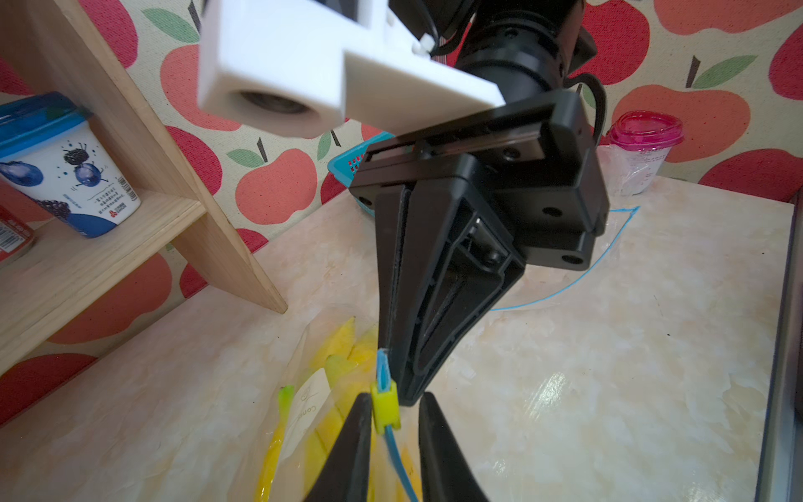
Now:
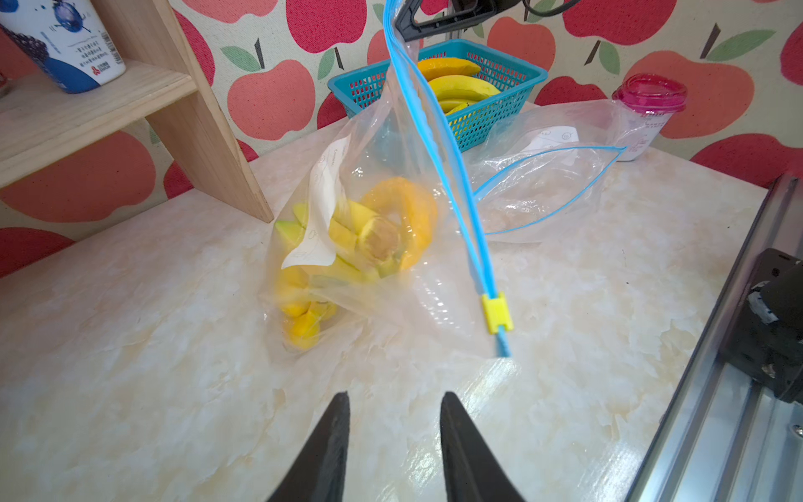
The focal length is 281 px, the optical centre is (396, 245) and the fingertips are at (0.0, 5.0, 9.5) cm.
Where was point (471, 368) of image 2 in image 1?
[515, 464]
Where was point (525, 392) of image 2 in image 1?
[582, 490]
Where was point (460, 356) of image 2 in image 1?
[500, 450]
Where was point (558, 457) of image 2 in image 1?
out of view
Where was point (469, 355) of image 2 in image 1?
[511, 449]
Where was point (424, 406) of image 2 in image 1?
out of view
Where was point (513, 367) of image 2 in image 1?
[563, 458]
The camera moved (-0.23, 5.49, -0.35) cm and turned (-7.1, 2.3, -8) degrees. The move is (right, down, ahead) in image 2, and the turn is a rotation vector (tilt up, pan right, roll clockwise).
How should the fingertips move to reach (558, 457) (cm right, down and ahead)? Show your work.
Same point in image 1: out of view, so can't triangulate
Depth by eye: about 25.9 cm
Right of the camera: about 15.0 cm
Down from the camera: about 18.3 cm
From the fingertips = (right, down, depth) - fingertips = (15.0, 18.3, 25.9) - (0.0, 5.0, 9.5) = (15.0, 13.3, 16.4) cm
Would the fingertips close on that exact spot? no
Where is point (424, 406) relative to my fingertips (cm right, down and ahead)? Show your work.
Same point in image 1: out of view, so can't triangulate
Depth by eye: about 29.0 cm
Right of the camera: about 2.9 cm
Down from the camera: about 15.5 cm
From the fingertips = (right, down, depth) - fingertips = (2.9, 15.5, 29.0) - (0.0, 5.0, 9.5) = (2.9, 10.5, 19.5) cm
Would the fingertips close on that exact spot? no
